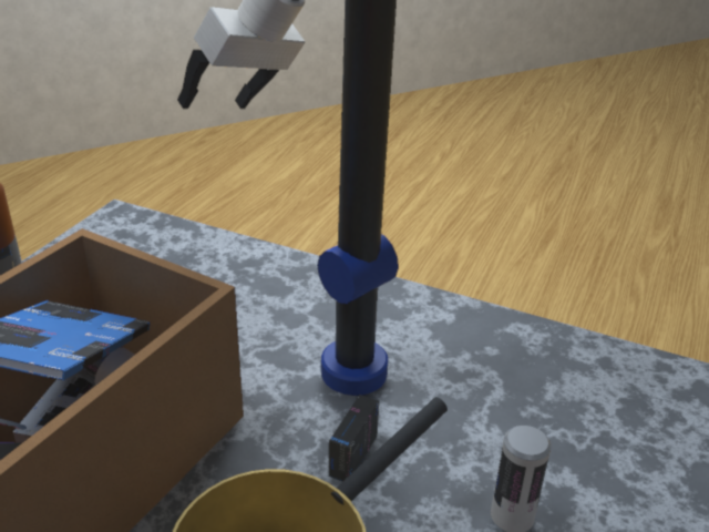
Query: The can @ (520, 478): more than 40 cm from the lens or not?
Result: yes
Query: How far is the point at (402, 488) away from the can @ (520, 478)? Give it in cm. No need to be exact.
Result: 17
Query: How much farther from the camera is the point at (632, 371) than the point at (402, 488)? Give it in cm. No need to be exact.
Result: 20
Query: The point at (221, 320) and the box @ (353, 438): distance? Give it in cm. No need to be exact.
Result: 22
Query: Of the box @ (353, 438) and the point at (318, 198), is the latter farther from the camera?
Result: yes
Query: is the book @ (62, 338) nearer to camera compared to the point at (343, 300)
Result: yes
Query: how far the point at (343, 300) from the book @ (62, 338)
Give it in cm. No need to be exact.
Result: 36
